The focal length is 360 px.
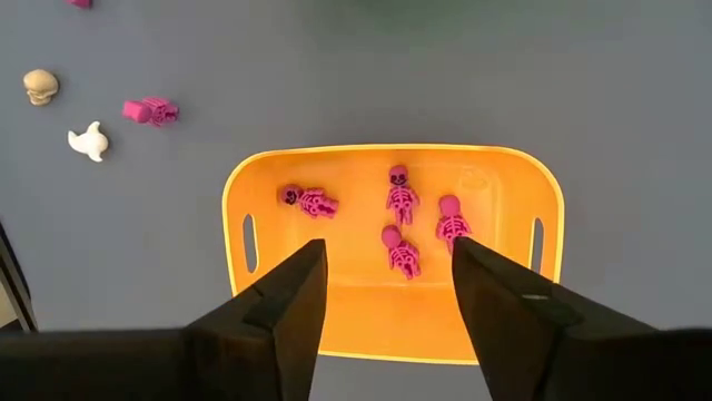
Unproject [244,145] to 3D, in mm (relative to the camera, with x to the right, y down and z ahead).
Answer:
(-68, -34, 227)

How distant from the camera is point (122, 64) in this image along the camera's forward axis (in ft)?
0.75

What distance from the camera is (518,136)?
200 millimetres

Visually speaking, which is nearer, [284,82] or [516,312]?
[516,312]

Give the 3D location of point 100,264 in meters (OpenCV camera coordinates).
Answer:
(-0.190, 0.049, 0.270)

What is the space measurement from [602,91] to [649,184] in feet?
0.19

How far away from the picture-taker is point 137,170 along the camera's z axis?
24.5 cm

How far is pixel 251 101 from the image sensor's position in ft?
0.72

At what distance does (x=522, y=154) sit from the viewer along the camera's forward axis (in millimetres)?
146

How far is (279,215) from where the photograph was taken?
0.22m

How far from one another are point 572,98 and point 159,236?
0.896 feet

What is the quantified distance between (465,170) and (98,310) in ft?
0.96

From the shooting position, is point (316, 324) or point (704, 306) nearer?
point (316, 324)

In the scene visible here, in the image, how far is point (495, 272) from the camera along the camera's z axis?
8.0 cm

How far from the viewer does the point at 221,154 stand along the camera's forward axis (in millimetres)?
231

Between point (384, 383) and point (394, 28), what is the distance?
230mm

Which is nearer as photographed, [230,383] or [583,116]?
[230,383]
